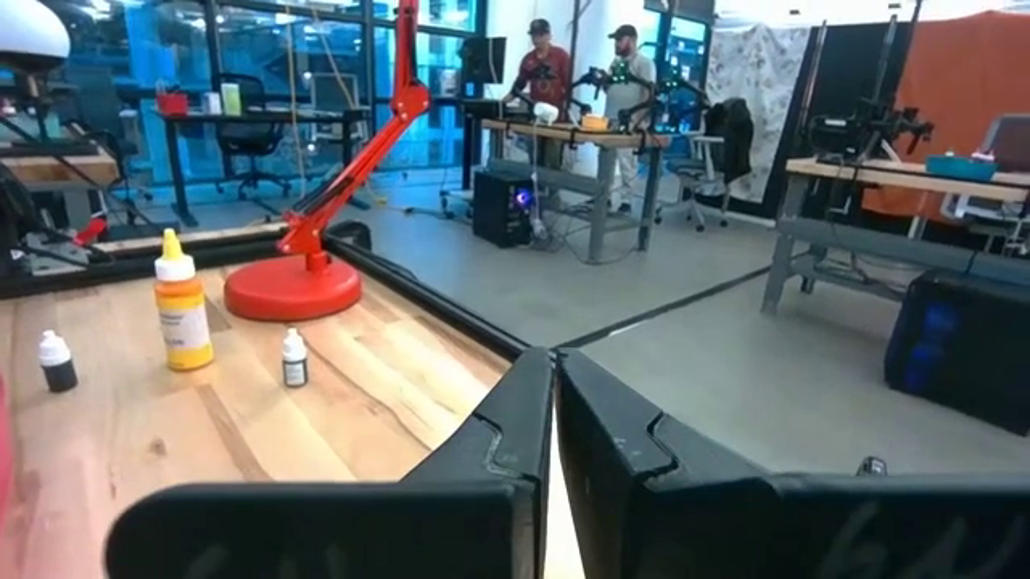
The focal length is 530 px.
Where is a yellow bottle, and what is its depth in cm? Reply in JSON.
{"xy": [177, 288], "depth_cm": 42.7}
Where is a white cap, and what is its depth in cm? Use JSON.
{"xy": [55, 354], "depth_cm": 40.1}
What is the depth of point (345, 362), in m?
0.479
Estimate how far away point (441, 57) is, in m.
3.939
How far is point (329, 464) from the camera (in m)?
0.353
